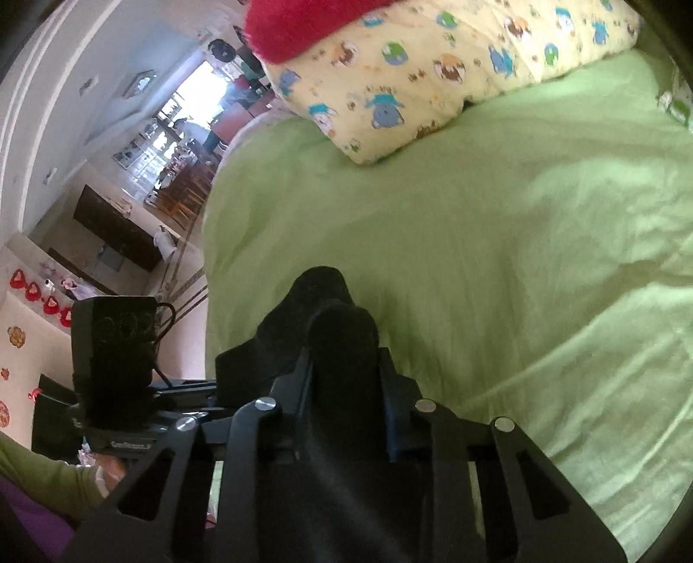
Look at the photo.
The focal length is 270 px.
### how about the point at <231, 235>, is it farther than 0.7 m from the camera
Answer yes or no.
no

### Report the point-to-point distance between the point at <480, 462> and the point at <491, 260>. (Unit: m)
approx. 0.112 m

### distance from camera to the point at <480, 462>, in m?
approx. 0.062 m

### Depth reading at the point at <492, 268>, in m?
approx. 0.136 m

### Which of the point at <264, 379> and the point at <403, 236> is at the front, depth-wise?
the point at <264, 379>

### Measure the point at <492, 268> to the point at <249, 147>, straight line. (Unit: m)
approx. 0.352 m

